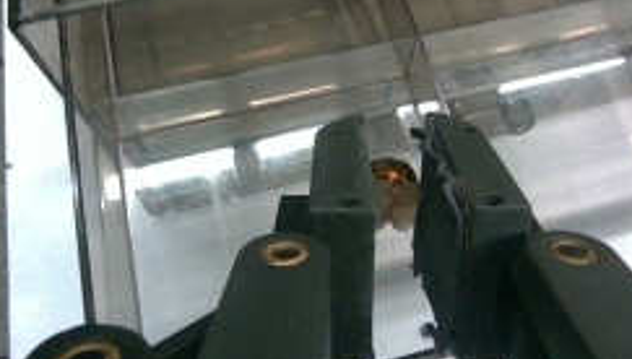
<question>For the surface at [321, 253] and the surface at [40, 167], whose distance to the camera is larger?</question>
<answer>I think the surface at [40, 167].</answer>
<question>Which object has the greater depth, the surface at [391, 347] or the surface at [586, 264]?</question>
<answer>It's the surface at [391, 347].</answer>
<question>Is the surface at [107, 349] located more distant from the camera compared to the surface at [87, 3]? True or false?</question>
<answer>False</answer>
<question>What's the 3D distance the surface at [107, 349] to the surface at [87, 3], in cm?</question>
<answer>I'd say 7.3 cm.</answer>
